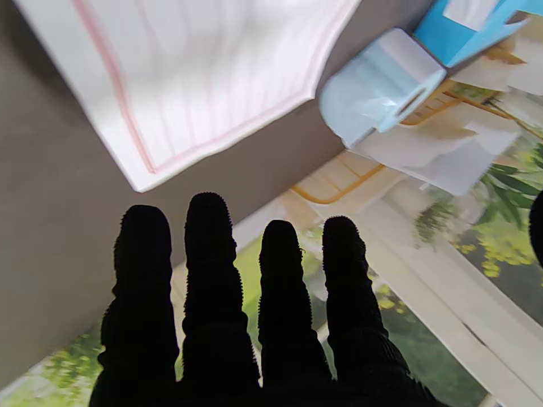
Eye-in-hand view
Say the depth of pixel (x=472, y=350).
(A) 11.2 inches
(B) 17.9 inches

B

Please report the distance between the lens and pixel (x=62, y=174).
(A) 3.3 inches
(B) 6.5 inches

B

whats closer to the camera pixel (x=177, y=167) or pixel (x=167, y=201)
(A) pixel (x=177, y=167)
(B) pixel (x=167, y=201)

A

